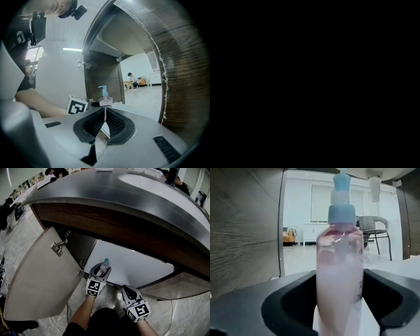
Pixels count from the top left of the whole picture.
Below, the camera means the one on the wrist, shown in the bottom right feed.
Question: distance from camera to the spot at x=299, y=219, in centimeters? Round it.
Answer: 375

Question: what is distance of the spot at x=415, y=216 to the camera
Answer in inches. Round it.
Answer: 15

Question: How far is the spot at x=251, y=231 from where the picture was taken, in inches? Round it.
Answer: 8

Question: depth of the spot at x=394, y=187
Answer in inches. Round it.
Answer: 17

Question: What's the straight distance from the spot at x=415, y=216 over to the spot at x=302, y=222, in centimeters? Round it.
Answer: 371

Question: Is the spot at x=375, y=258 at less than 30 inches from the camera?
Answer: nope

